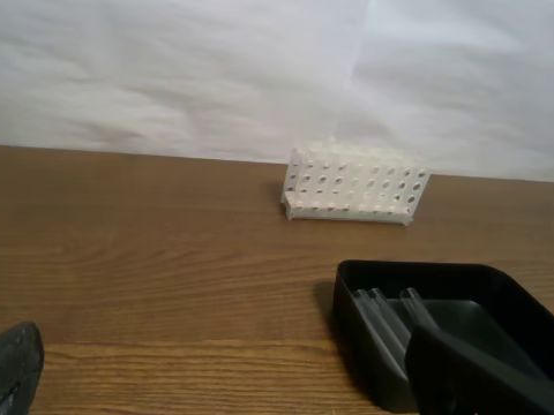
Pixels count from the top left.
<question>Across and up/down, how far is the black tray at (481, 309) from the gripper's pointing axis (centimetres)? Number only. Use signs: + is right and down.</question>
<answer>(25.9, 18.7)</answer>
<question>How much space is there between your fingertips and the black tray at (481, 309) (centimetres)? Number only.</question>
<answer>39.4</answer>
